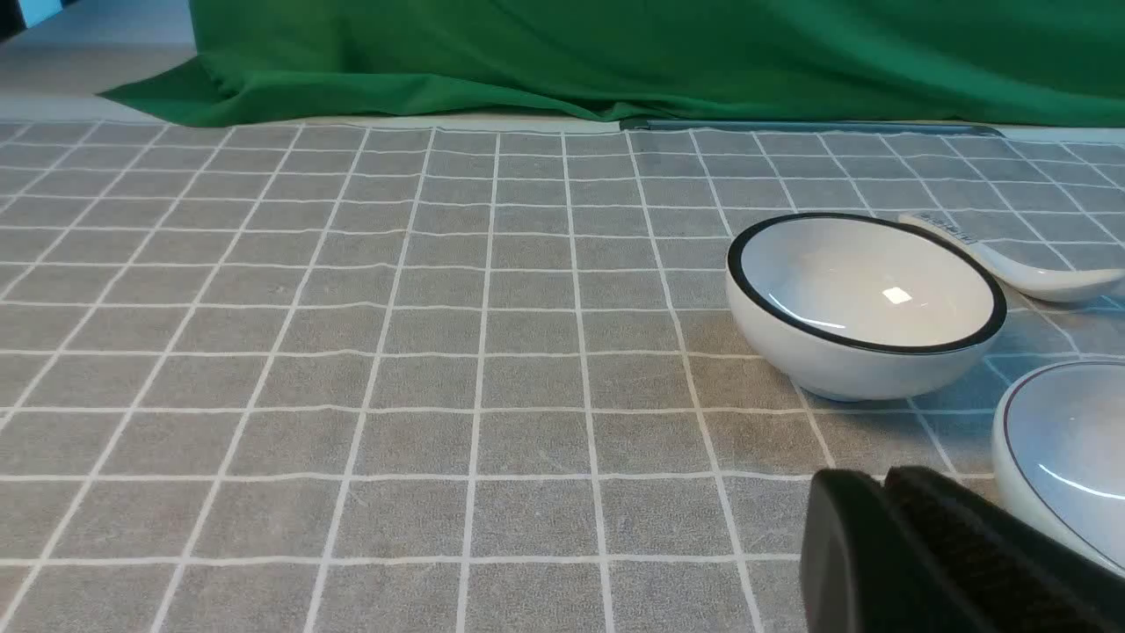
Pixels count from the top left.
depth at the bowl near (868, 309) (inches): 14.4
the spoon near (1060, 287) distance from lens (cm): 40.9
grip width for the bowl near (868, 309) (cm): 10.9
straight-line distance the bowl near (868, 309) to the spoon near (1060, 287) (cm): 12.2
